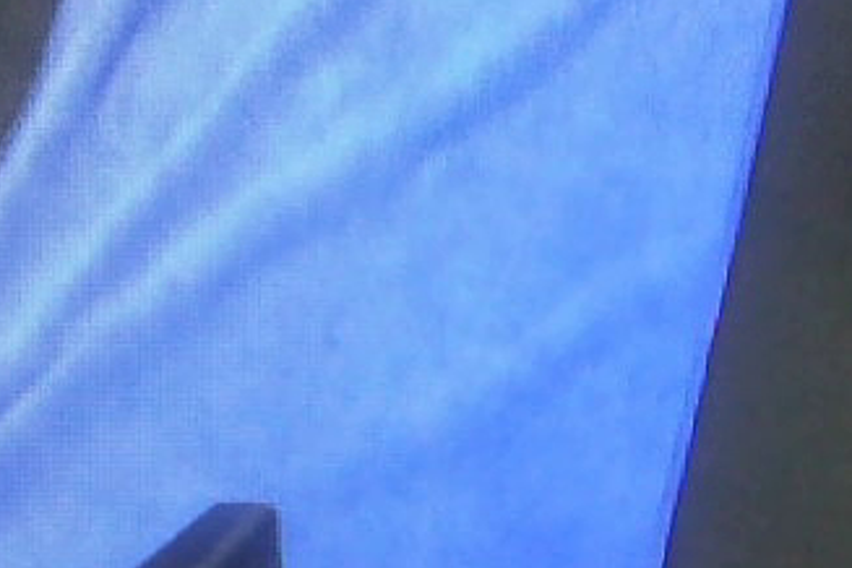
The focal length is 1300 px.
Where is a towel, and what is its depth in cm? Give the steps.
Pixel: (347, 235)
Opposite edges: (13, 128), (722, 277)
Size in the image = √((722 - 13)² + (277 - 128)²) = 724 px
Real size ≈ 29.5 cm
Distance = focal length · real size / size in the image = 1300 · 29.5 / 724 = 53.0 cm
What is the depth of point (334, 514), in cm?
46.4
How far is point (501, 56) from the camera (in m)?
0.517
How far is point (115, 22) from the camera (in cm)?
54.3
